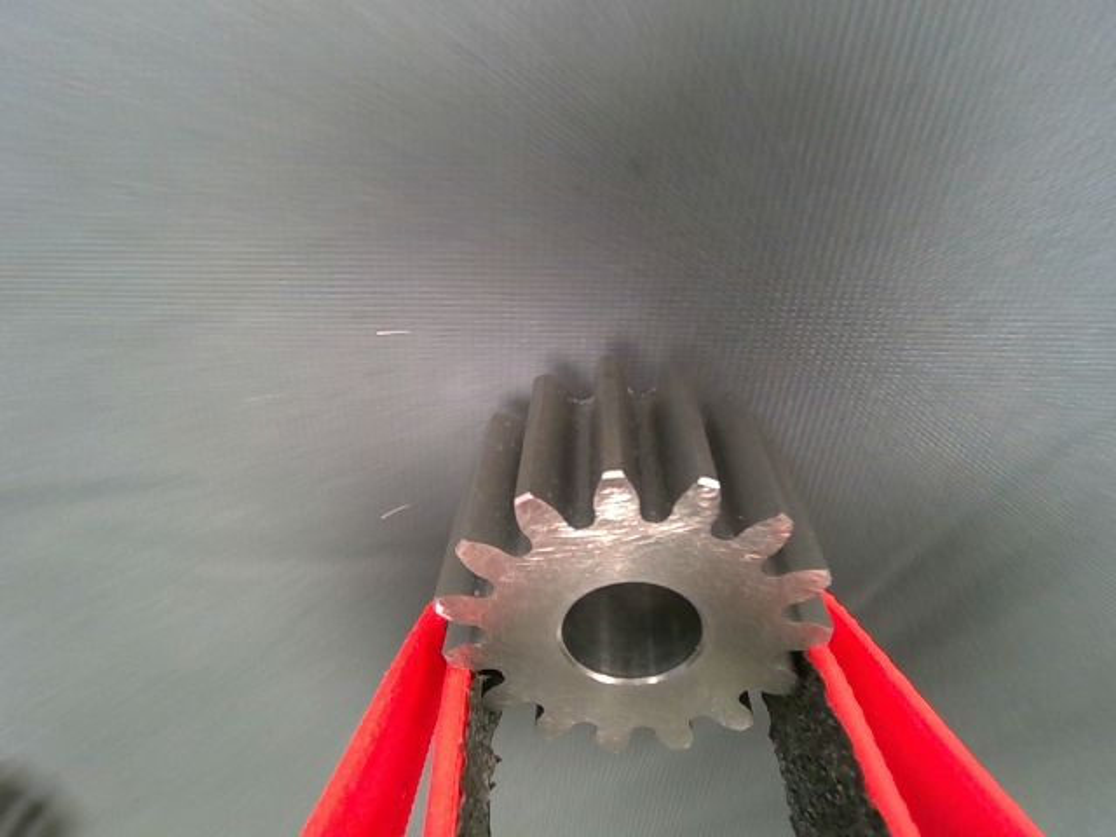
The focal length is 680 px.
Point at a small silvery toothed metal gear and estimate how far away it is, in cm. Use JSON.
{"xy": [637, 574], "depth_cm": 7.0}
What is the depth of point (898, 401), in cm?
9.1
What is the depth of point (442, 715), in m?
0.070
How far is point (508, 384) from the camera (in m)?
0.090
